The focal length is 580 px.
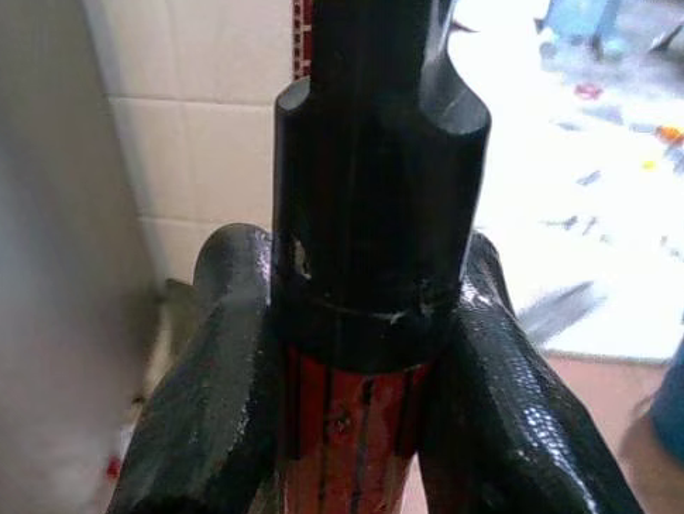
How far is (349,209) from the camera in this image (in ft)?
0.20

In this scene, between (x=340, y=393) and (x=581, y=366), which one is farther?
(x=581, y=366)

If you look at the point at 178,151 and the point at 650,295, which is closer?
the point at 178,151

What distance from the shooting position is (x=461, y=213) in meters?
0.06

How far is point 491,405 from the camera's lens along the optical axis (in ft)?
0.20

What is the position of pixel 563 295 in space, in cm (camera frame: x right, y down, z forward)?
(47.8, 8.4, 128.3)

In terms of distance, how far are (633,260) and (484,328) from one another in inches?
57.55

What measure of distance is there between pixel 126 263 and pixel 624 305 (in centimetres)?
101.5

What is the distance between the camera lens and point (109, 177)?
0.82 m

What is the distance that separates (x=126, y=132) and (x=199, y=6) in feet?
0.84

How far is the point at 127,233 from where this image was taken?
89.6cm

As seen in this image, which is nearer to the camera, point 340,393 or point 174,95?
point 340,393

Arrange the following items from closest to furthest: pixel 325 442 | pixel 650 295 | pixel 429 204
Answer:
pixel 429 204 → pixel 325 442 → pixel 650 295

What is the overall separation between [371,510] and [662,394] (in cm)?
108.1

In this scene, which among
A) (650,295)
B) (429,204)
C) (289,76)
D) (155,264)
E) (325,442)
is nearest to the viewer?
(429,204)

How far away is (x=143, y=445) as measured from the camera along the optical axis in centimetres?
5.9

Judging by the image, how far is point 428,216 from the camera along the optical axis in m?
0.06

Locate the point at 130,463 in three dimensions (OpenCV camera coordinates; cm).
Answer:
(-2.2, 2.1, 5.9)

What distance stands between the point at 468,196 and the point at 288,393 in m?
0.04

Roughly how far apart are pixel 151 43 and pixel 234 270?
0.83 metres

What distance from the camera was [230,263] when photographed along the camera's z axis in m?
0.09

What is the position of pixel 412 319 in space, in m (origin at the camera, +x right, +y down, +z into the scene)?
(0.008, 0.007, 0.068)

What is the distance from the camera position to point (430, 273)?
6.5cm
